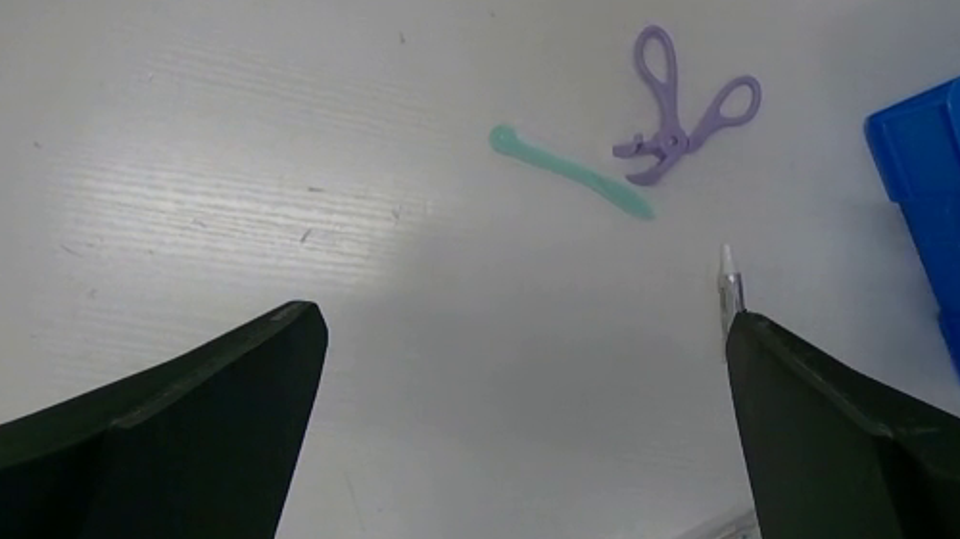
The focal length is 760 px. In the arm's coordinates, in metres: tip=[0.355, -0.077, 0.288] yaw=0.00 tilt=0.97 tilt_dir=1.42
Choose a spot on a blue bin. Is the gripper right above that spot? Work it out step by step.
Blue bin: pixel (945, 140)
Where the gripper would land: (438, 301)
Offset right in the image ≈ 0.264 m
Offset up in the image ≈ 0.088 m
Image right, in the arm's axes = (cos(yaw), sin(yaw)) = (cos(0.00), sin(0.00)) = (1.000, 0.000)
Image up, in the arm's axes = (-sin(yaw), cos(yaw)) = (0.000, 1.000)
Move = offset right × image right + offset up × image up = 0.264 × (1.000, 0.000) + 0.088 × (0.000, 1.000) = (0.264, 0.088) m
Goal = tip + move = (0.355, -0.077) + (0.264, 0.088) = (0.619, 0.011) m
Distance to move = √(0.264² + 0.088²) = 0.278 m
Lined up (within 0.02 m)? 0.278 ≥ 0.02, so no
